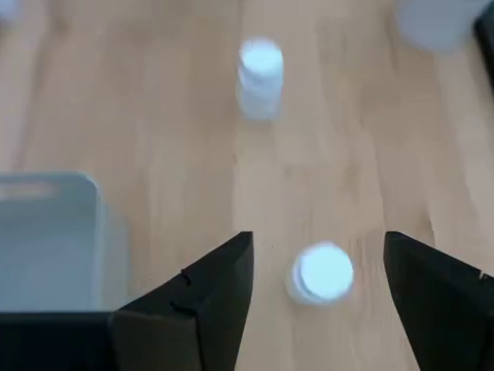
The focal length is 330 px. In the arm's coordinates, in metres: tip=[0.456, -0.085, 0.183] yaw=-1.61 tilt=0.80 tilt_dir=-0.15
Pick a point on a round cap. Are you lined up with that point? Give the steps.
Round cap: at (261, 61)
Spot straight below the gripper: (273, 303)
Gap right in the image ≈ -0.019 m
Gap up in the image ≈ 0.181 m
Image right, in the arm's axes = (cos(yaw), sin(yaw)) = (cos(-1.61), sin(-1.61)) = (-0.039, -0.999)
Image up, in the arm's axes = (-sin(yaw), cos(yaw)) = (0.999, -0.039)
Move = gap right · image right + gap up · image up = -0.019 · (-0.039, -0.999) + 0.181 · (0.999, -0.039) = (0.182, 0.012) m
Goal = tip + move = (0.456, -0.085) + (0.182, 0.012) = (0.638, -0.073) m
Distance to move = √(0.182² + 0.012²) = 0.182 m
Lined up (within 0.02 m)? 0.182 ≥ 0.02, so no
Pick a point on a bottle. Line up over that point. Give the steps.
Bottle: at (259, 82)
Spot straight below the gripper: (273, 303)
Gap right in the image ≈ -0.020 m
Gap up in the image ≈ 0.169 m
Image right, in the arm's axes = (cos(yaw), sin(yaw)) = (cos(-1.61), sin(-1.61)) = (-0.039, -0.999)
Image up, in the arm's axes = (-sin(yaw), cos(yaw)) = (0.999, -0.039)
Move = gap right · image right + gap up · image up = -0.020 · (-0.039, -0.999) + 0.169 · (0.999, -0.039) = (0.170, 0.013) m
Goal = tip + move = (0.456, -0.085) + (0.170, 0.013) = (0.626, -0.072) m
Distance to move = √(0.170² + 0.013²) = 0.170 m
Lined up before moving (within 0.02 m)? 0.170 ≥ 0.02, so no
